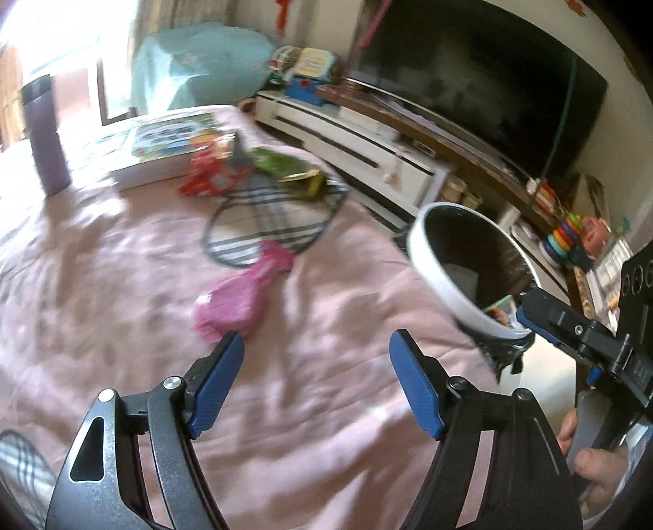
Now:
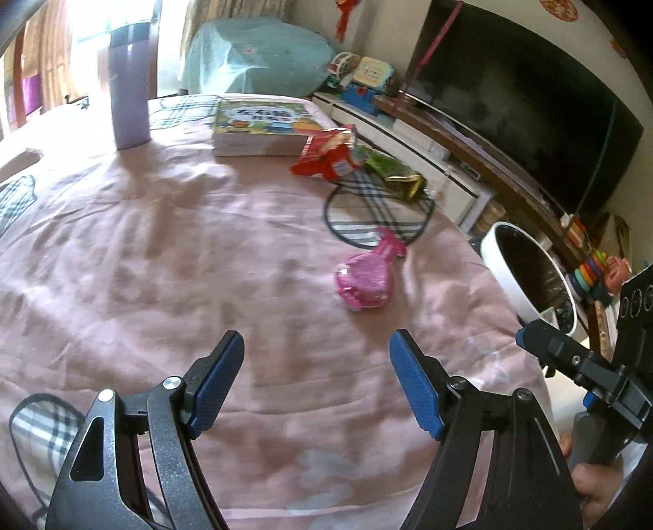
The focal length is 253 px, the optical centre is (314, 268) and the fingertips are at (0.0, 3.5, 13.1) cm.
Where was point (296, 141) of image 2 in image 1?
[186, 160]
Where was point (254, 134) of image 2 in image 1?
[146, 162]
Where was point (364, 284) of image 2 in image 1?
[222, 315]
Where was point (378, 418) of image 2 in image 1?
[241, 458]
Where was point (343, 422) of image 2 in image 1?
[205, 459]
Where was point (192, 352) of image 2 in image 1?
[88, 389]
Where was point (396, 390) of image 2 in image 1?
[264, 428]
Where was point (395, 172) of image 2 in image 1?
[293, 170]
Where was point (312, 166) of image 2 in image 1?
[198, 183]
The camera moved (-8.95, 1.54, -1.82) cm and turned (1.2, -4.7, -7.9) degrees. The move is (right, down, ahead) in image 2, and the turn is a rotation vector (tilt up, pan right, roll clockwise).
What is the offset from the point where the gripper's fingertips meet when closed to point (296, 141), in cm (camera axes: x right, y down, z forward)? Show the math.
In image 1: (186, 160)
Lens distortion: too large to triangulate
Estimated depth ≈ 29.9 cm
Right of the camera ≈ -2.2 cm
Down from the camera ≈ -16.5 cm
Offset = (right, down, depth) - fingertips = (-2.2, -16.5, 29.9) - (0.0, 3.5, 13.1) = (-2.2, -20.0, 16.8) cm
If I closed now, would that point be between the fingertips? no
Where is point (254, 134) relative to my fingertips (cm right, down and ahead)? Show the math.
In image 1: (146, 162)
Lens distortion: too large to triangulate
Estimated depth ≈ 27.5 cm
Right of the camera ≈ -7.3 cm
Down from the camera ≈ -16.6 cm
Offset = (right, down, depth) - fingertips = (-7.3, -16.6, 27.5) - (0.0, 3.5, 13.1) = (-7.3, -20.1, 14.4) cm
If I closed now, would that point be between the fingertips? no
